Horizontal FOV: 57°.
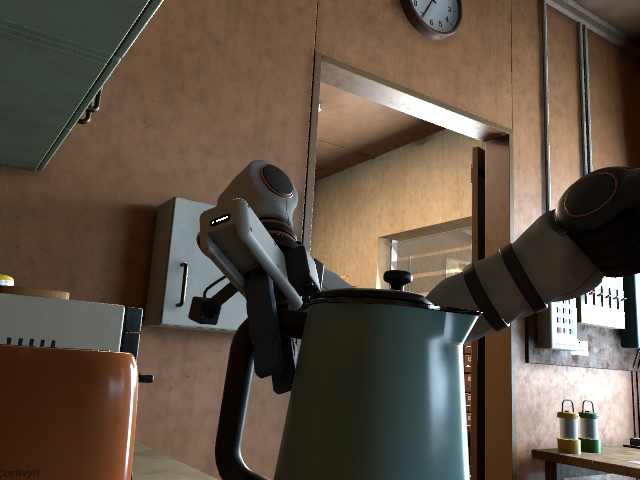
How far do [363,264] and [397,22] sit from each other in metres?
2.969

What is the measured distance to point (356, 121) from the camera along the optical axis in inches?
171.99

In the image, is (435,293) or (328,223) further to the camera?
(328,223)

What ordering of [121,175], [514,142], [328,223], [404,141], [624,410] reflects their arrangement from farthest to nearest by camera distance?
[328,223] → [404,141] → [624,410] → [514,142] → [121,175]

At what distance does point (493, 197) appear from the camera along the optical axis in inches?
97.65

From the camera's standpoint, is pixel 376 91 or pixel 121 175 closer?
pixel 121 175

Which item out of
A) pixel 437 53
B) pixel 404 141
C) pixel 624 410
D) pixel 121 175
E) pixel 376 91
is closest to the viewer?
pixel 121 175

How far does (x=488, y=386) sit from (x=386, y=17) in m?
1.473

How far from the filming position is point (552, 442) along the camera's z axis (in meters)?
2.351

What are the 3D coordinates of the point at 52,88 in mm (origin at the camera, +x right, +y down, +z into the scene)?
(-432, -245, 953)

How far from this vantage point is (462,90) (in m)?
2.347

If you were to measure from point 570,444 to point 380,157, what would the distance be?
3.236 meters

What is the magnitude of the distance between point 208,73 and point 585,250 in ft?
4.431

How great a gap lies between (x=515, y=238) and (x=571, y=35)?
3.807 ft

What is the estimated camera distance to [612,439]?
2577 millimetres

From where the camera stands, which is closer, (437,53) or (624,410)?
(437,53)

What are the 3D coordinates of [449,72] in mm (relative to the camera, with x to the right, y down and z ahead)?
(509, -658, 2319)

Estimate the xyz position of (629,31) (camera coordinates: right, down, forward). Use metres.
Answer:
(1.599, -1.077, 3.048)

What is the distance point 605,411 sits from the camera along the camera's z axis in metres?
2.577

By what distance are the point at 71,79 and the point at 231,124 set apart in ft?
2.758

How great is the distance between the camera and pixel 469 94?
93.21 inches

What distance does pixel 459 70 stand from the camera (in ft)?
7.723

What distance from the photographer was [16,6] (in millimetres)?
729
